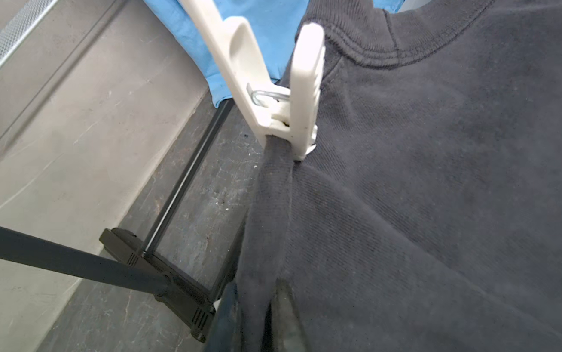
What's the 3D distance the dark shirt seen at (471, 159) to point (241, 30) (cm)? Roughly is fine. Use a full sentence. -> Taking depth into account, the dark shirt seen at (471, 159) and point (241, 30) are 10 cm apart.
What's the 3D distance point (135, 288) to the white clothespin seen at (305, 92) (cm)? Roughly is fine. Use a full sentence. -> Taking depth into account, point (135, 288) and the white clothespin seen at (305, 92) are 35 cm apart.
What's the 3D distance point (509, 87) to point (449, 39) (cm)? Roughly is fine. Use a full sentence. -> Taking depth into account, point (509, 87) and point (449, 39) are 3 cm apart.
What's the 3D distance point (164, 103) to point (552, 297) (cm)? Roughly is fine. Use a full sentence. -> Taking depth into account, point (164, 103) and point (552, 297) are 59 cm apart.
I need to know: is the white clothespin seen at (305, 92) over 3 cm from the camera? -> yes
